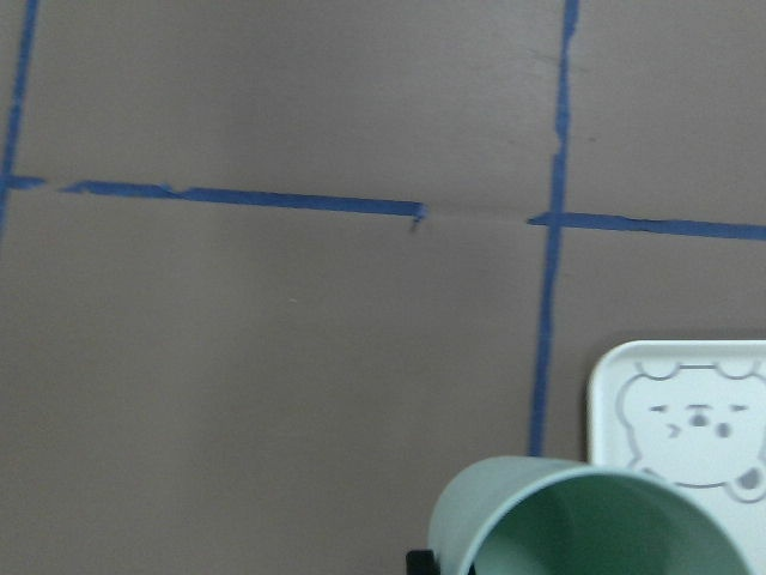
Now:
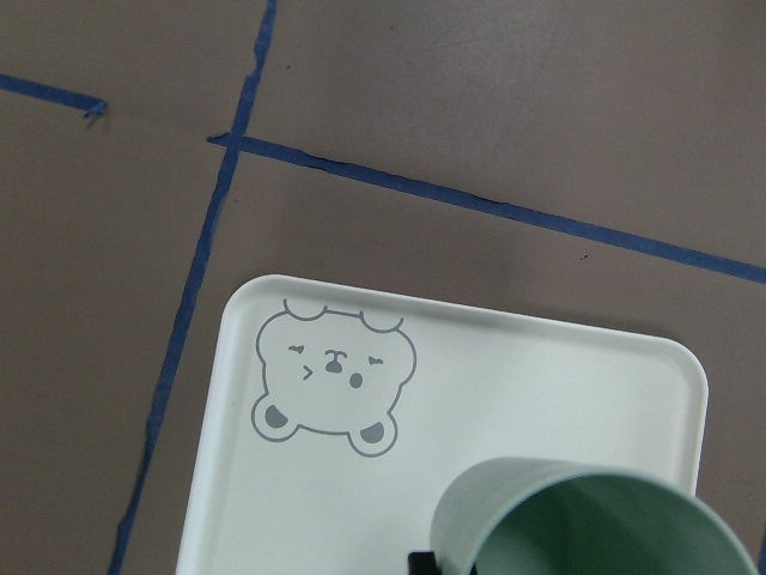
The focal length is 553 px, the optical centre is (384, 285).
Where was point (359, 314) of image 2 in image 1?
[714, 365]
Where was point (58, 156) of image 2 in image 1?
[391, 261]
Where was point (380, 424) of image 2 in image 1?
[754, 469]
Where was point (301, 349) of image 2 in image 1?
[662, 408]
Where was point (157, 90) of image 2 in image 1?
[471, 183]
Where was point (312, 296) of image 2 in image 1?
[665, 355]
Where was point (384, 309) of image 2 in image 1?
[738, 356]
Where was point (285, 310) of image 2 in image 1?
[640, 373]
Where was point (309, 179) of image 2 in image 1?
[634, 242]
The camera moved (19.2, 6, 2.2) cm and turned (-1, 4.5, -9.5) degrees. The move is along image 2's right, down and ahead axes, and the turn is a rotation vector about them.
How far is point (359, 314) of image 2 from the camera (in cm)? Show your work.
Same point in image 1: (714, 365)
Lens distortion: small
Without the rotation = (714, 365) rotated by (1, -4.5, 9.5) degrees = (641, 400)
Shift in x = 641 - 359 = 282 px
Pixels from centre = 641 - 384 = 257 px
Depth = (focal length * move right - pixels from centre * move ahead) / shift = (553 * 19.2 - 257 * 2.2) / 282 = (10617.6 - 565.4) / 282 = 10052.2 / 282 = 35.6 cm
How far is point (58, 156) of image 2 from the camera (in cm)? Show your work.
Same point in image 1: (391, 261)
Lens distortion: small
Without the rotation = (391, 261) rotated by (1, -4.5, 9.5) degrees = (352, 249)
Shift in x = 352 - 58 = 294 px
Pixels from centre = 352 - 384 = -32 px
Depth = (focal length * move right - pixels from centre * move ahead) / shift = (553 * 19.2 - (-32) * 2.2) / 294 = (10617.6 - (-70.4)) / 294 = 10688 / 294 = 36.4 cm
